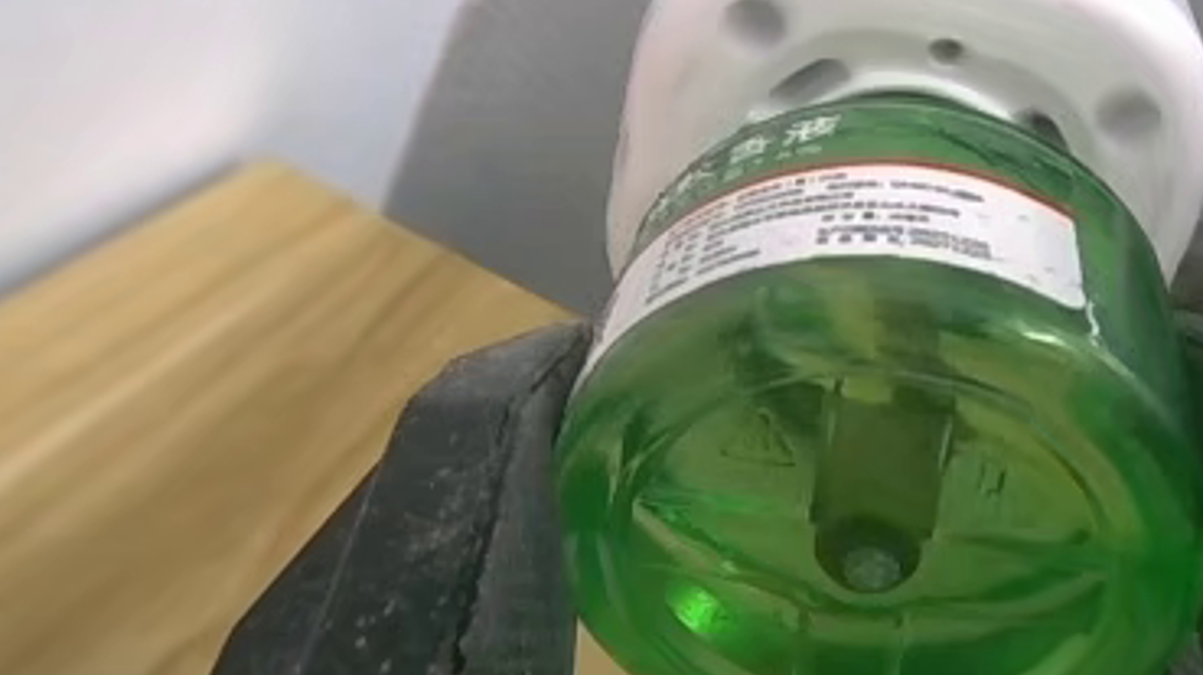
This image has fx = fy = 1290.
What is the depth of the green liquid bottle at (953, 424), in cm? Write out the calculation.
Real span ≈ 4.2 cm
Edge pixels: (558, 485), (1180, 389)
Apparent span = √((1180 - 558)² + (485 - 389)²) = 629 px
Depth = focal length × real span / apparent span = 1290 × 4.2 / 629 = 8.6 cm
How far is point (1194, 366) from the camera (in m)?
0.090
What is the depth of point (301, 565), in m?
0.068
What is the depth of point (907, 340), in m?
0.079
